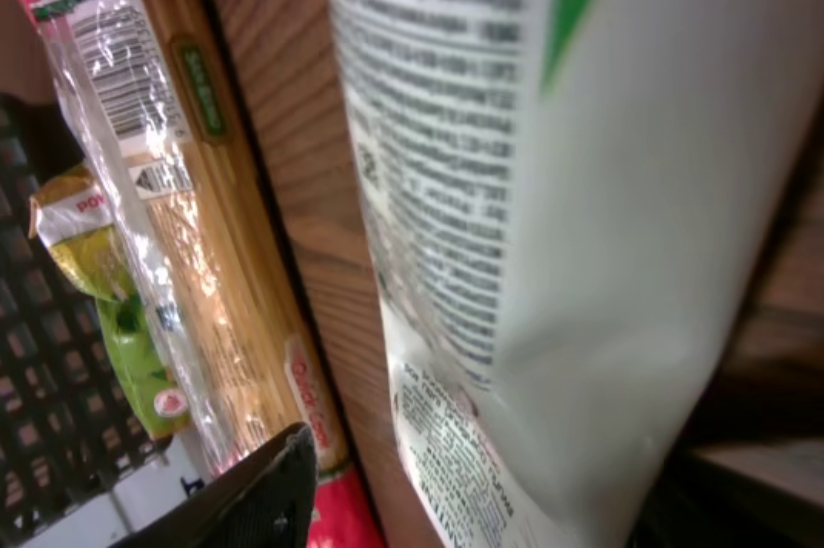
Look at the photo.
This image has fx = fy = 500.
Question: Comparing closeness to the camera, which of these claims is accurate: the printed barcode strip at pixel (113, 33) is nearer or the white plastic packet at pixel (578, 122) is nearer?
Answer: The white plastic packet is nearer.

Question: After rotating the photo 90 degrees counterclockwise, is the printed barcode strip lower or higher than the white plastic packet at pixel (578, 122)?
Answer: Lower.

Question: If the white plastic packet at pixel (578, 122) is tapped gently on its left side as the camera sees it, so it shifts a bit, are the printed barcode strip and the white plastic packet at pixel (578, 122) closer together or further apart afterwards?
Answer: Further apart.

